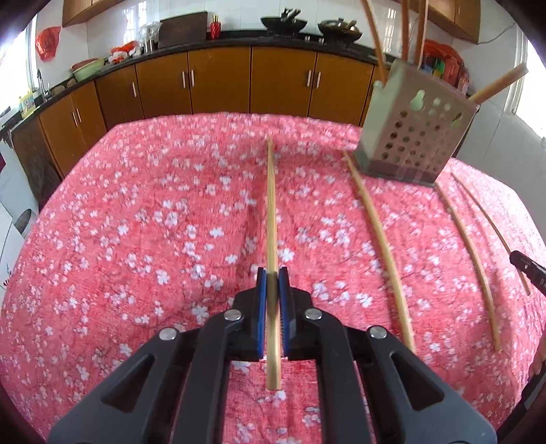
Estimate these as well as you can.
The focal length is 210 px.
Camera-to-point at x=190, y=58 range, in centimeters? The camera is 89.0 cm from the point at x=190, y=58.
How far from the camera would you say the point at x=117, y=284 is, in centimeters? It's roughly 12.5 cm from the lens.
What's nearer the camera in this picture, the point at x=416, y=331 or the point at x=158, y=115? The nearer one is the point at x=416, y=331.
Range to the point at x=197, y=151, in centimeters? That's 24.0 cm.
